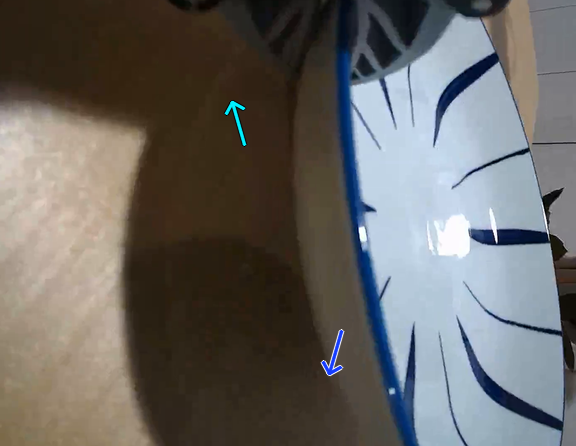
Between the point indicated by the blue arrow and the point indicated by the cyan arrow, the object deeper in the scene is the point indicated by the blue arrow.
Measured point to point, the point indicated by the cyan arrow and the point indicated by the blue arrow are 99 millimetres apart.
